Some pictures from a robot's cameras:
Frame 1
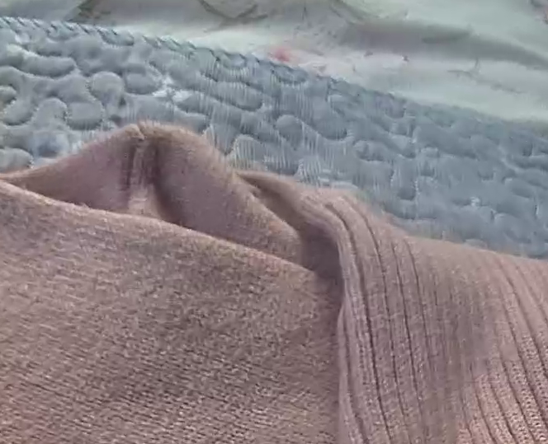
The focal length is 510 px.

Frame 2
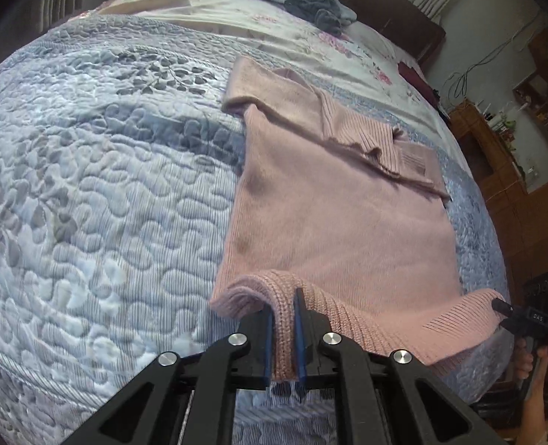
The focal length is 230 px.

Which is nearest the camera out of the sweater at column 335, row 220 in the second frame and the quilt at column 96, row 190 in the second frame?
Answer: the quilt
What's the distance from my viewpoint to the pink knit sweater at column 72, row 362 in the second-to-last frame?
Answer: about 139 millimetres
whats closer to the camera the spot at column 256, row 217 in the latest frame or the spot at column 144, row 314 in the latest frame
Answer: the spot at column 144, row 314 in the latest frame
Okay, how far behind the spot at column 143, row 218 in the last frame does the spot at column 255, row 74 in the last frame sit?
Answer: about 163 millimetres
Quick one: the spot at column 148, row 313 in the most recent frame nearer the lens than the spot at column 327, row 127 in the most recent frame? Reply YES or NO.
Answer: YES
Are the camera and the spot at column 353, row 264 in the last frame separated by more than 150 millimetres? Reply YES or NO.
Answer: YES
